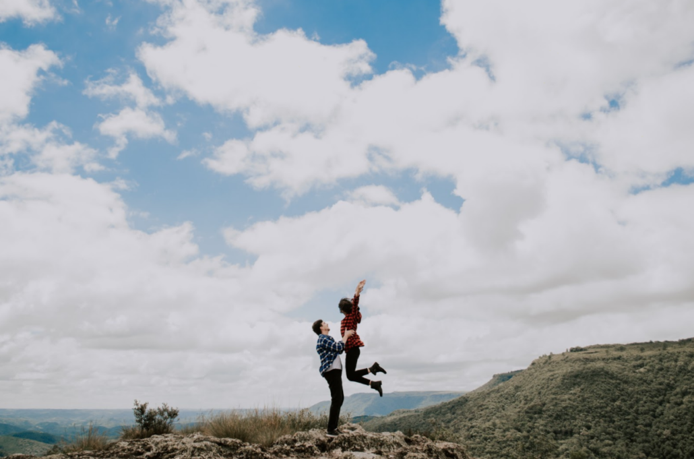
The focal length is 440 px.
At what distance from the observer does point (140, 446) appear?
6863 mm

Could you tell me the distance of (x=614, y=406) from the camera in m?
75.4

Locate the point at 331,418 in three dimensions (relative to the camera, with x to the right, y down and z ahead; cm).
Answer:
(-29, 343, 802)

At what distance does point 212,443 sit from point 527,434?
74.4 meters

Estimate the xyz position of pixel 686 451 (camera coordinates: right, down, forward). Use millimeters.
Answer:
(46920, 30691, 61188)

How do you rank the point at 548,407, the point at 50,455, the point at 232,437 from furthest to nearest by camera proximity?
the point at 548,407 → the point at 232,437 → the point at 50,455

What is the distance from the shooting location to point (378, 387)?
27.8ft

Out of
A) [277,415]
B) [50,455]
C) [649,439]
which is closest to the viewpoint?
[50,455]

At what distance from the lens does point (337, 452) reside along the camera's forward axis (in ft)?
23.6

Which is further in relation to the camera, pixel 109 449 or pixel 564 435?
pixel 564 435

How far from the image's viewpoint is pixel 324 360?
8.04 m

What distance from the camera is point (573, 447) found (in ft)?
207

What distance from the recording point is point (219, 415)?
1045 cm

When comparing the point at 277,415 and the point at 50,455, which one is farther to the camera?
the point at 277,415

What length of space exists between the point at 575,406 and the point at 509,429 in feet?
48.8

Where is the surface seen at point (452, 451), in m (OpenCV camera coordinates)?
(2.02, 4.26, 8.50)

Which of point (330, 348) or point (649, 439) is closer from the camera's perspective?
point (330, 348)

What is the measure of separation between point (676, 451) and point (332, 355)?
76.3 m

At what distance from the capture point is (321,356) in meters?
8.12

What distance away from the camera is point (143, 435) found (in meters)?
9.71

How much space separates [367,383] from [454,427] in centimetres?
7893

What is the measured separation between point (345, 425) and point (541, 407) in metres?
81.7

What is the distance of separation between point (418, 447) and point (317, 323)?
3.01 m
